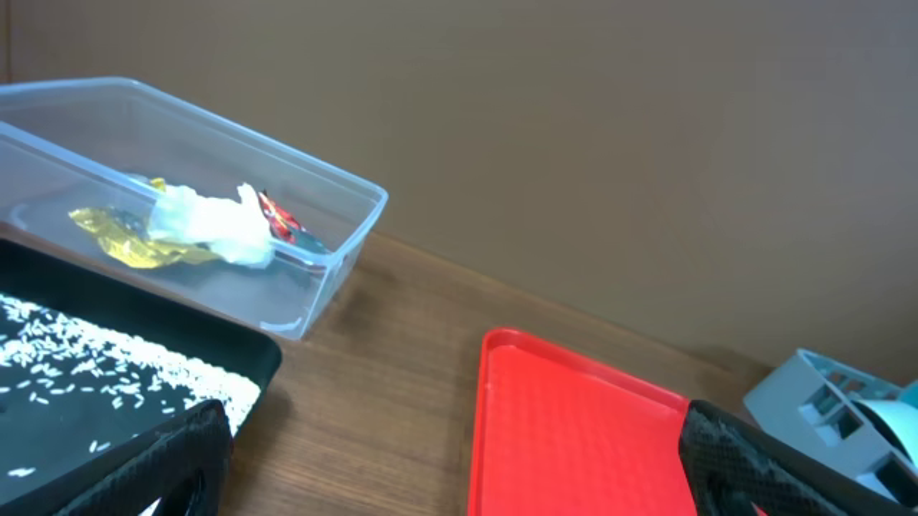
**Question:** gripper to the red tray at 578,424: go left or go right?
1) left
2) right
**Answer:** 2

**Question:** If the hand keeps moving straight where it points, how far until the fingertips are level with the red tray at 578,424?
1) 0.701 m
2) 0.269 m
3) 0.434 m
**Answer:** 2

